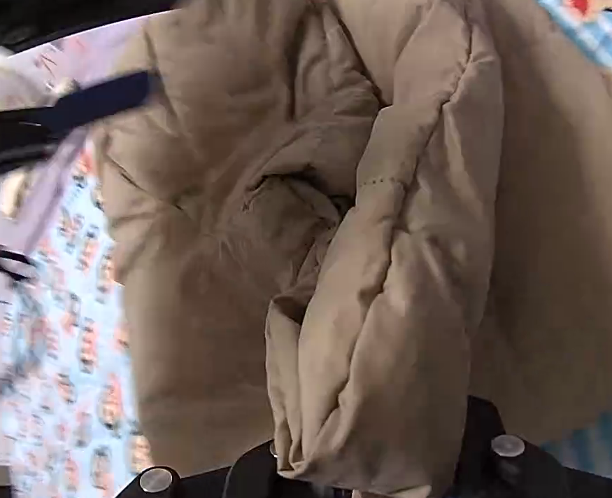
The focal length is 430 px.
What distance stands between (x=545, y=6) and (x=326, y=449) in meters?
0.278

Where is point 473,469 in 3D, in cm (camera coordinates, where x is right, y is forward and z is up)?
(3.0, 7.1, -4.3)

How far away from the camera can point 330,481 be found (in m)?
0.072

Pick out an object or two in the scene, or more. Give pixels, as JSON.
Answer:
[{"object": "jacket", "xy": [420, 171]}]

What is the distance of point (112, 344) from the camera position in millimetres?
516

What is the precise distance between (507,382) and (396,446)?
0.331 ft

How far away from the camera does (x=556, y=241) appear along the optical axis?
144 millimetres

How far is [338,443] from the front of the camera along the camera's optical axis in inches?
2.76

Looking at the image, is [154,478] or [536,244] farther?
[536,244]

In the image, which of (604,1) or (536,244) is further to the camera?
(604,1)

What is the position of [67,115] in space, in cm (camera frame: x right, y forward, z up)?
(-7.1, 10.7, 3.7)

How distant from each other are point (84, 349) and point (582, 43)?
27.67 inches

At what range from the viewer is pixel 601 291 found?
134 mm

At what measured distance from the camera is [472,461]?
7.3 centimetres

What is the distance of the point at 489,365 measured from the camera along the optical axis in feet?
0.503

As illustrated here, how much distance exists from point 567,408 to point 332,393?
0.121 metres

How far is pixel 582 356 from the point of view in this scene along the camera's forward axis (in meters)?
0.137

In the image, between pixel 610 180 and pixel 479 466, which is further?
pixel 610 180
